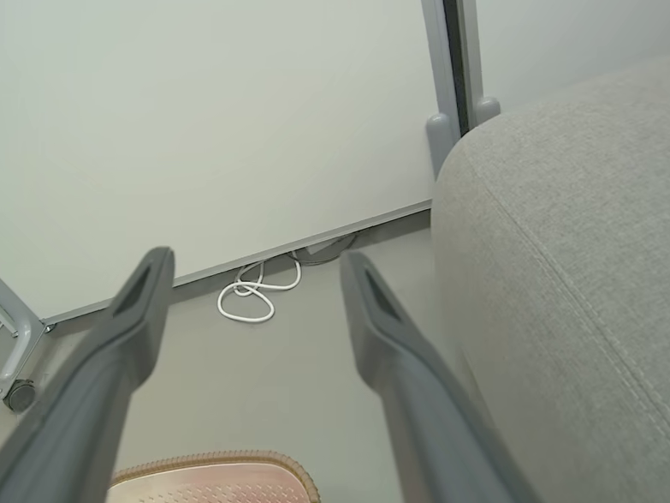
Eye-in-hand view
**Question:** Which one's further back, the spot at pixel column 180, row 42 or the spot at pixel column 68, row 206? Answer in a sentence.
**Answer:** Of the spot at pixel column 180, row 42 and the spot at pixel column 68, row 206, the more remote from the camera is the spot at pixel column 68, row 206.

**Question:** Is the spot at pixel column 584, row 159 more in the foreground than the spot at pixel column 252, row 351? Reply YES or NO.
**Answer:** YES

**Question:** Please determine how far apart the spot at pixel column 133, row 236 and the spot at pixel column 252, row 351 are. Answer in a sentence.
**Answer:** The spot at pixel column 133, row 236 and the spot at pixel column 252, row 351 are 328 mm apart.

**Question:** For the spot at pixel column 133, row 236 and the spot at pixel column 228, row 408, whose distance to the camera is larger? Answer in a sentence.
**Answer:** Comparing the spot at pixel column 228, row 408 and the spot at pixel column 133, row 236, the more distant object is the spot at pixel column 133, row 236.

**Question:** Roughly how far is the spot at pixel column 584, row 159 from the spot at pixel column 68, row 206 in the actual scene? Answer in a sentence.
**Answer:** Taking depth into account, the spot at pixel column 584, row 159 and the spot at pixel column 68, row 206 are 785 mm apart.

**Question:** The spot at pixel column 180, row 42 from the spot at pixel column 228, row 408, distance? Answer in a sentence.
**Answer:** The real-world distance between the spot at pixel column 180, row 42 and the spot at pixel column 228, row 408 is approximately 584 mm.

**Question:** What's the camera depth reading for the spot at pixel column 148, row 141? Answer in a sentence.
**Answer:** The depth of the spot at pixel column 148, row 141 is 671 mm.

